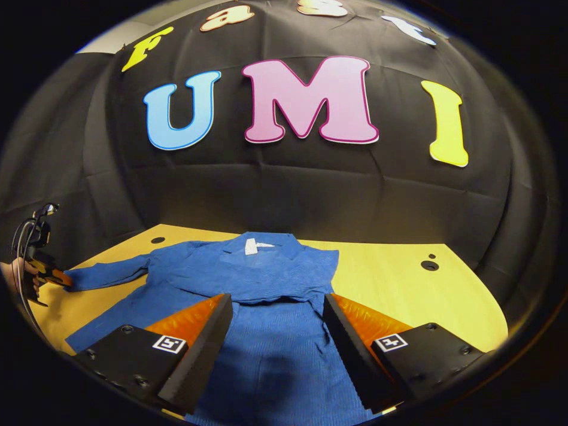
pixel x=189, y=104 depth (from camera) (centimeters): 46.2
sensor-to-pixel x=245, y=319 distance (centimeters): 26.3
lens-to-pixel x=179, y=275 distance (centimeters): 35.5
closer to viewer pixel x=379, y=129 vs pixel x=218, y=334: pixel x=218, y=334
